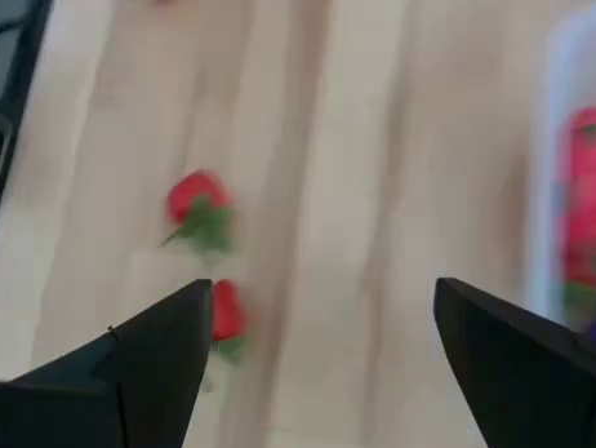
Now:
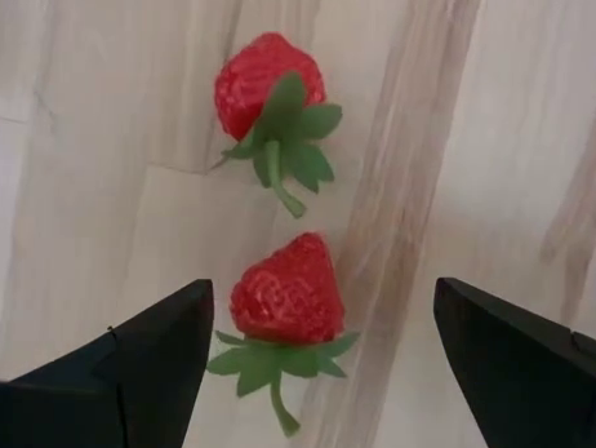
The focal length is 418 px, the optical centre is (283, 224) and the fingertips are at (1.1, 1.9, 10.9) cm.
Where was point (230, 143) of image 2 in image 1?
[173, 229]
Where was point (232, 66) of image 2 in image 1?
[178, 186]
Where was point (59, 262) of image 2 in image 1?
[72, 313]
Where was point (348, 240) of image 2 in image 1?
[248, 281]
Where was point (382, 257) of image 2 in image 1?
[269, 291]
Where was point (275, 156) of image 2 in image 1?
[199, 235]
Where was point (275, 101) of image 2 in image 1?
[196, 204]
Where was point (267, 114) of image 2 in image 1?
[194, 211]
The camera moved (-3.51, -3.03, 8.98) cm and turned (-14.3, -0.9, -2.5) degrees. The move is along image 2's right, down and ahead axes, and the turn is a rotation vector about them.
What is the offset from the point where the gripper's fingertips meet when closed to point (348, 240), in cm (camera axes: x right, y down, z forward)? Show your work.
Same point in image 1: (248, 281)
Lens distortion: small
Corrected for the turn = (248, 281) rotated by (14.3, 0.9, 2.5) degrees = (255, 175)
Disparity in x = 255 - 348 = -93 px
Pixels from centre = 255 - 283 = -28 px
Depth = (focal length * move right - pixels from centre * move ahead) / disparity = (418 * (-3.51) - (-28) * 8.98) / (-93) = (-1467.18 - (-251.44)) / (-93) = -1215.74 / (-93) = 13.1 cm
Right of the camera = (x - centre x) * depth / focal length = (348 - 283) * 13.1 / 418 = 2.0 cm
Down from the camera = (y - centre y) * depth / focal length = (240 - 224) * 13.1 / 418 = 0.5 cm
From the fingertips = (right, down, depth) - fingertips = (2.0, 0.5, 13.1) - (1.1, 1.9, 10.9) = (0.9, -1.4, 2.2) cm
Between the fingers? no
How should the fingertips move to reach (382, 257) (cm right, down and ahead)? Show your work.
Same point in image 1: (269, 291)
Lens distortion: small
Corrected for the turn = (269, 291) rotated by (14.3, 0.9, 2.5) degrees = (275, 186)
Disparity in x = 275 - 382 = -107 px
Pixels from centre = 275 - 283 = -8 px
Depth = (focal length * move right - pixels from centre * move ahead) / disparity = (418 * (-3.51) - (-8) * 8.98) / (-107) = (-1467.18 - (-71.84)) / (-107) = -1395.34 / (-107) = 13.0 cm
Right of the camera = (x - centre x) * depth / focal length = (382 - 283) * 13.0 / 418 = 3.1 cm
Down from the camera = (y - centre y) * depth / focal length = (257 - 224) * 13.0 / 418 = 1.0 cm
From the fingertips = (right, down, depth) - fingertips = (3.1, 1.0, 13.0) - (1.1, 1.9, 10.9) = (2.0, -0.9, 2.1) cm
Between the fingers? no
